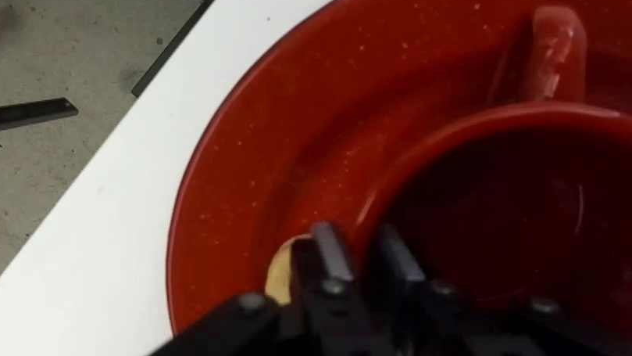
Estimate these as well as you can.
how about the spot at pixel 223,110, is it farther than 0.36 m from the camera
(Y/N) N.
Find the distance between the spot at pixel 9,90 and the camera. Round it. 135 cm.
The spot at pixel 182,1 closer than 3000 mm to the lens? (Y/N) Y.
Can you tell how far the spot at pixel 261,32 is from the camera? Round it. 24 cm.
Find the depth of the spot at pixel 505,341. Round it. 11 cm.
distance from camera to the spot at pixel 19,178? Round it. 138 cm.
